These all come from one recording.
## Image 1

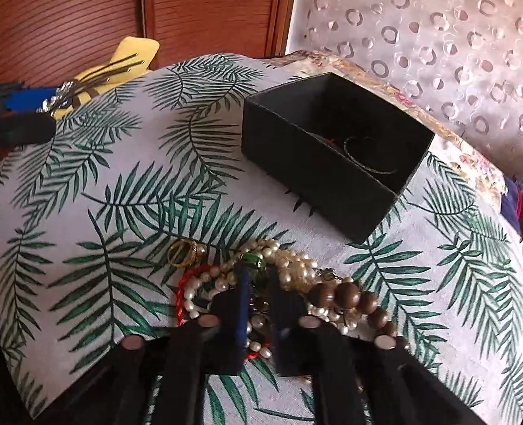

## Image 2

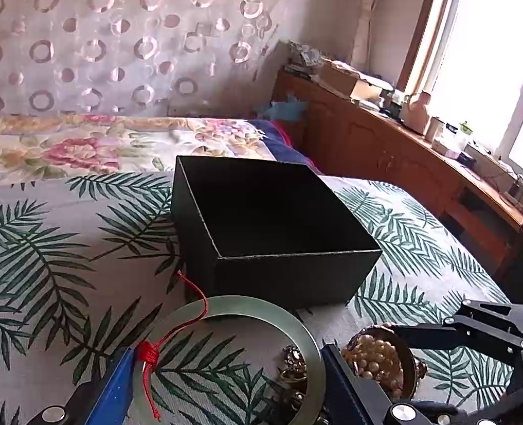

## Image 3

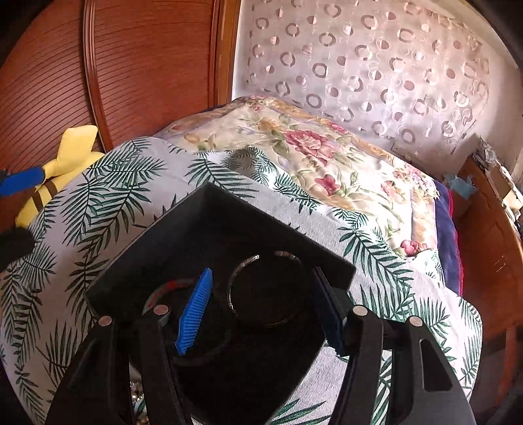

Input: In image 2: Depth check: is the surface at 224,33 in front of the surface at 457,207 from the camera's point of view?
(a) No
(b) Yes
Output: (a) No
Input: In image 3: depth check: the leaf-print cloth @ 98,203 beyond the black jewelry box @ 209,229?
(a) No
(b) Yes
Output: (b) Yes
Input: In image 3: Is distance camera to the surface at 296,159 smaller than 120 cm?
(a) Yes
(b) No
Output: (a) Yes
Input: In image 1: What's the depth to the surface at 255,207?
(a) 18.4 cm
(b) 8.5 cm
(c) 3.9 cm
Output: (a) 18.4 cm
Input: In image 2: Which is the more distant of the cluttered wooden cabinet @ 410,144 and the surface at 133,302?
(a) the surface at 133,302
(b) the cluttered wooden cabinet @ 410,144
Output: (b) the cluttered wooden cabinet @ 410,144
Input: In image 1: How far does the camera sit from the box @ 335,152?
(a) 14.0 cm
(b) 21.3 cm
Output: (a) 14.0 cm
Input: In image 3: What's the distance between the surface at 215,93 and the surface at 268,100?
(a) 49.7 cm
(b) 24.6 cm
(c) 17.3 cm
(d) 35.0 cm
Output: (d) 35.0 cm
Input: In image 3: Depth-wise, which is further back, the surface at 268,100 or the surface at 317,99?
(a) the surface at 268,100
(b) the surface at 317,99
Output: (b) the surface at 317,99
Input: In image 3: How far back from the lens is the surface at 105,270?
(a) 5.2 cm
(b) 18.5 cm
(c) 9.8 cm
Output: (c) 9.8 cm
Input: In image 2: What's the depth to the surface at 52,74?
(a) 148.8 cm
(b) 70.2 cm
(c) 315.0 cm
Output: (a) 148.8 cm
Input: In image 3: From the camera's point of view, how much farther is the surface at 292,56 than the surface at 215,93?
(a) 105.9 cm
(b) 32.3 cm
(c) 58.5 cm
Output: (b) 32.3 cm
